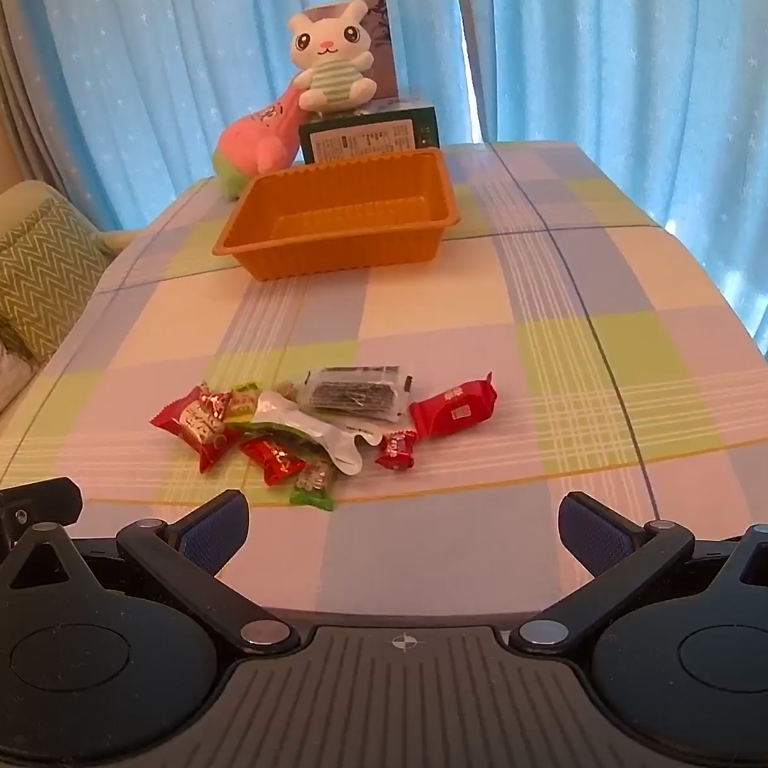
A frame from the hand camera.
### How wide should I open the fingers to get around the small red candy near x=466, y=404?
About 3.0cm.

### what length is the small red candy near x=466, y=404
About 6.3cm.

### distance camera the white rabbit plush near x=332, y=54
About 56.8cm.

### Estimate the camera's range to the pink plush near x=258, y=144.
About 67.9cm.

